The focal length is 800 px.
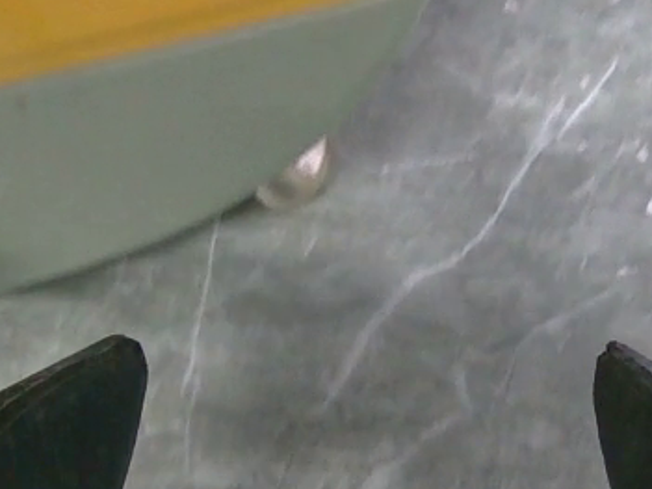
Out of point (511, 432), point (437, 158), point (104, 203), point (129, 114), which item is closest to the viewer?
point (129, 114)

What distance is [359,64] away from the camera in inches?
5.75

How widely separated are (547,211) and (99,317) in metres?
0.121

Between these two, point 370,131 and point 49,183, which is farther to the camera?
point 370,131

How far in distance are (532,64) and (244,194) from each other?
0.332 feet

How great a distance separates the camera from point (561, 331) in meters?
0.201

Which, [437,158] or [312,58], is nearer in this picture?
[312,58]

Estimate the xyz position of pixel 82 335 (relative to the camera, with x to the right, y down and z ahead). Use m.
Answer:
(-0.061, 0.023, 0.208)

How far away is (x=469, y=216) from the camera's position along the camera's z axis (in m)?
0.214

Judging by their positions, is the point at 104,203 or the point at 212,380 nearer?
the point at 104,203

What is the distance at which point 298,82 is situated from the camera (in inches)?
5.73

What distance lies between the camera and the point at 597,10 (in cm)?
23.7

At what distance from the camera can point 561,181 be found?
217mm

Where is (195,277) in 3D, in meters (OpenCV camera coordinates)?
(-0.033, 0.009, 0.212)

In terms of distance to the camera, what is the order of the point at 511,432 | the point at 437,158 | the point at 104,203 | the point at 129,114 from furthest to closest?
the point at 437,158 → the point at 511,432 → the point at 104,203 → the point at 129,114

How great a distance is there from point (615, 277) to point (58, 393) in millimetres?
145

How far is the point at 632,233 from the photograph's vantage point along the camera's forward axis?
210 millimetres

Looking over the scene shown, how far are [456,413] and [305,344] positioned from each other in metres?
0.041

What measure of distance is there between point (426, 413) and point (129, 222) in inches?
3.28

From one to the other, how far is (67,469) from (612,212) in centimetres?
15.4

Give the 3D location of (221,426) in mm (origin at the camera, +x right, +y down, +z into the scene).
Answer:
(-25, 44, 198)

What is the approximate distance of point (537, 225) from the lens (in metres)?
0.212

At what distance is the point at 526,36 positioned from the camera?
235 mm
